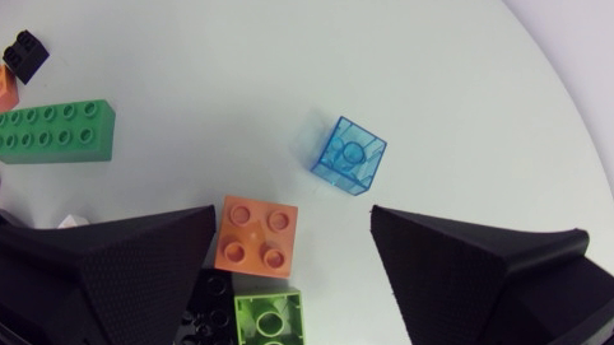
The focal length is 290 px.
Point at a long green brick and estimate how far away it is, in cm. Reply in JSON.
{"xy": [54, 131], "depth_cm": 12.4}
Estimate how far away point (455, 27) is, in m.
0.26
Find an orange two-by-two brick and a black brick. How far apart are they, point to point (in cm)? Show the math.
Orange two-by-two brick: at (256, 236), depth ≈ 11.2 cm
Black brick: at (207, 322), depth ≈ 10.9 cm
Difference across the image ≈ 5.2 cm
Depth difference = 11.2 − 10.9 = 0.3 cm
Distance = √(difference across the image² + depth difference²) = √(5.2² + 0.3²) = 5.2 cm
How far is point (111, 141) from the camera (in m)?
0.15
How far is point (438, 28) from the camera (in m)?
0.25
